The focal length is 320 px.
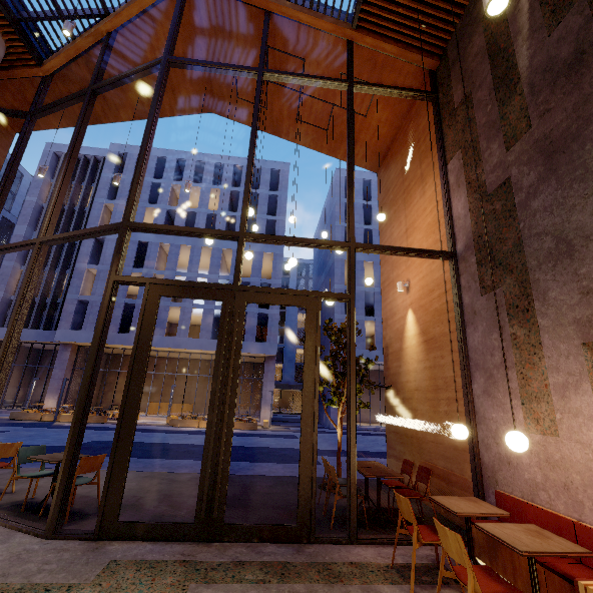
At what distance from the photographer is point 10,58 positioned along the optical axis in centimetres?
823

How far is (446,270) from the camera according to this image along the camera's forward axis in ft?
20.8

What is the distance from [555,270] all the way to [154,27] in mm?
10812

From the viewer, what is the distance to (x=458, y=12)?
21.1ft

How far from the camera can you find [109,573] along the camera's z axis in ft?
11.3

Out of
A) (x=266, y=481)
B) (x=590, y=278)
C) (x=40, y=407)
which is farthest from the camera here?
(x=40, y=407)

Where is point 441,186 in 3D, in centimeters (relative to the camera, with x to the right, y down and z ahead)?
(302, -228, 666)

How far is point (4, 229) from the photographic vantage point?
3788 centimetres

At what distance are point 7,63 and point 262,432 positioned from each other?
21.5 meters

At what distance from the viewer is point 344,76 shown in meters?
8.61

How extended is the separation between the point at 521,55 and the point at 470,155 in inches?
58.9

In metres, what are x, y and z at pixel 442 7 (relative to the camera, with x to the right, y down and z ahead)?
(3.02, -5.98, 6.60)

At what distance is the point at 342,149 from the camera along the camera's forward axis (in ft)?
35.8

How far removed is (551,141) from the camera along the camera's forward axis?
4085 millimetres

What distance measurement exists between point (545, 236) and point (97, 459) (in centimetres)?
730

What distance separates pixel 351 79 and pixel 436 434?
769 centimetres

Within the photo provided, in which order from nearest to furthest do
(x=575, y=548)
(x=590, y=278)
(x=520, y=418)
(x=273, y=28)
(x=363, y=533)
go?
(x=575, y=548), (x=590, y=278), (x=520, y=418), (x=363, y=533), (x=273, y=28)

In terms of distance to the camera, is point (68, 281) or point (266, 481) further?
point (68, 281)

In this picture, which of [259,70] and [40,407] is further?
[40,407]

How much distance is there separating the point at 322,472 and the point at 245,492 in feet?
16.1

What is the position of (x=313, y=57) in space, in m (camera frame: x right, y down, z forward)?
(0.44, -6.30, 8.42)

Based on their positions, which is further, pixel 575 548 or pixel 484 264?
pixel 484 264

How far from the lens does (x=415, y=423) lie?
23.4 feet
